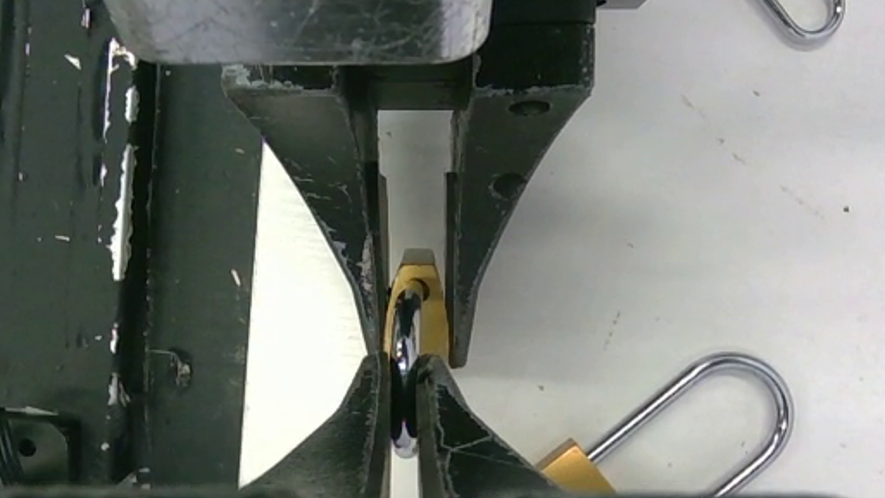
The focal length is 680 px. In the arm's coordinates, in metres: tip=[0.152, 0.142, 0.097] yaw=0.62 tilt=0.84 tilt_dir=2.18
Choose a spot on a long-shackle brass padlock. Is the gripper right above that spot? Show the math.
Long-shackle brass padlock: pixel (571, 469)
Where the gripper would land: (406, 326)
Offset right in the picture ≈ 0.058 m
Offset up in the picture ≈ -0.048 m
Picture right, in the arm's axes = (cos(yaw), sin(yaw)) = (cos(0.62), sin(0.62)) = (0.814, 0.581)
Picture up, in the arm's axes = (-sin(yaw), cos(yaw)) = (-0.581, 0.814)
Move = offset right · picture right + offset up · picture up = 0.058 · (0.814, 0.581) + (-0.048) · (-0.581, 0.814) = (0.075, -0.005) m
Target = tip + move = (0.152, 0.142) + (0.075, -0.005) = (0.227, 0.137) m
Length of the move = √(0.075² + (-0.005)²) = 0.075 m
Lined up (within 0.02 m)? 0.075 ≥ 0.02, so no
